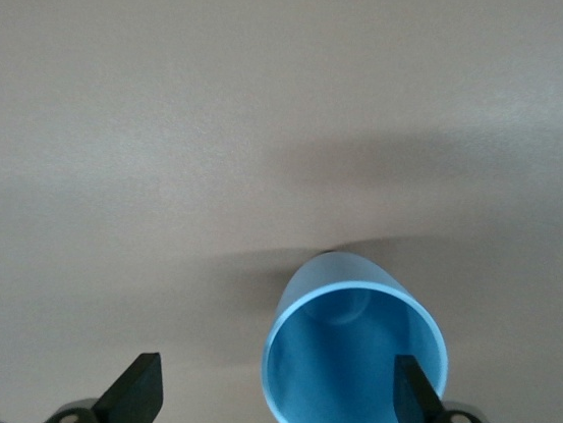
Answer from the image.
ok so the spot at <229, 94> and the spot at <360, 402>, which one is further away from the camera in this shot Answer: the spot at <229, 94>
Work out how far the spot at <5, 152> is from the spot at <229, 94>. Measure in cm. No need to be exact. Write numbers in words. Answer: fourteen centimetres
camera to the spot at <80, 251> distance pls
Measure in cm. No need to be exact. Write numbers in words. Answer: twenty-six centimetres
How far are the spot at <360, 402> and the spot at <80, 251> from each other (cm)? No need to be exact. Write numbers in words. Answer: twenty centimetres
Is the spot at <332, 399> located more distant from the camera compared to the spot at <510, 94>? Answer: no
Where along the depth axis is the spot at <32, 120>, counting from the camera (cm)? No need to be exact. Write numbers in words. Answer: twenty-five centimetres
